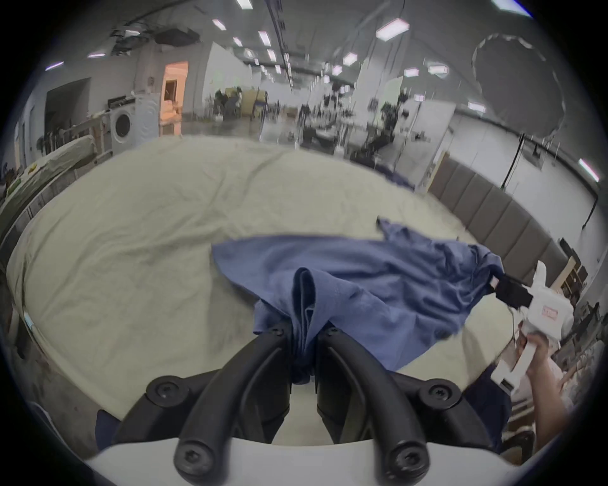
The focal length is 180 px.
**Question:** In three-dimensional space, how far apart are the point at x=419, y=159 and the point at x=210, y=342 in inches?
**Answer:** roughly 140.1 inches

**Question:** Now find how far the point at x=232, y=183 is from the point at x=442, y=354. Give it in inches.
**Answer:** roughly 22.6 inches

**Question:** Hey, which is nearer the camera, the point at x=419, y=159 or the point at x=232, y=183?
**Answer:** the point at x=232, y=183

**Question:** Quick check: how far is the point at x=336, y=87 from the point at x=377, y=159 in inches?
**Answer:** roughly 89.5 inches

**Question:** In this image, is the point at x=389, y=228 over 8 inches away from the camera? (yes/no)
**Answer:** yes

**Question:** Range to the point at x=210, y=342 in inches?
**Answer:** roughly 6.2 inches

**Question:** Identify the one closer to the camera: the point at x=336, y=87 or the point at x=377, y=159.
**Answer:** the point at x=377, y=159

